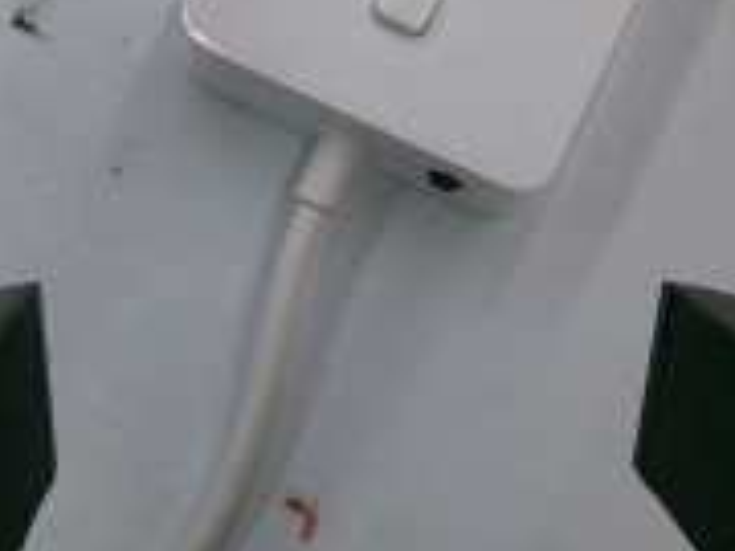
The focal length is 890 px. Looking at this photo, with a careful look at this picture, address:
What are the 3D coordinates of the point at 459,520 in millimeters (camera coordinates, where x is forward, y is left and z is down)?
(209, -21, 58)

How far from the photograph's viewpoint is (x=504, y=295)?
0.216 m

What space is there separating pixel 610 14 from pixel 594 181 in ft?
0.135

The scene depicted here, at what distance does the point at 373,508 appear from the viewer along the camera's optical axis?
20.8 cm

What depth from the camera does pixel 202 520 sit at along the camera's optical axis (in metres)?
0.199

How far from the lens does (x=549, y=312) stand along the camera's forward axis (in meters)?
0.217

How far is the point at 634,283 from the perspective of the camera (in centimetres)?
22.0

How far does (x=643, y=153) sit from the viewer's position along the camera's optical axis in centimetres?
22.3

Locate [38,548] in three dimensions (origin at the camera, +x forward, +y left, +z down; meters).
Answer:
(0.199, 0.078, 0.065)

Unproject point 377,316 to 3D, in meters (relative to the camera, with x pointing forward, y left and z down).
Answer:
(0.213, -0.002, 0.010)

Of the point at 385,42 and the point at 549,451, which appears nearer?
the point at 385,42

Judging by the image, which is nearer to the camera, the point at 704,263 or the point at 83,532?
the point at 83,532

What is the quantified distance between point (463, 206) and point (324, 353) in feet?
0.154

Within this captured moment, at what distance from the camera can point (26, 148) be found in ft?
0.683

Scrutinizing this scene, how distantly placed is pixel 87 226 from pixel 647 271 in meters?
0.134

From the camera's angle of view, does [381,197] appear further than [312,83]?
Yes

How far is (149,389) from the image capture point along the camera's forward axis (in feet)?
0.674

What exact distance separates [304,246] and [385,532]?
0.229 ft

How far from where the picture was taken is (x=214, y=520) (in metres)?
0.200

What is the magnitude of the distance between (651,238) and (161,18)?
0.424 ft
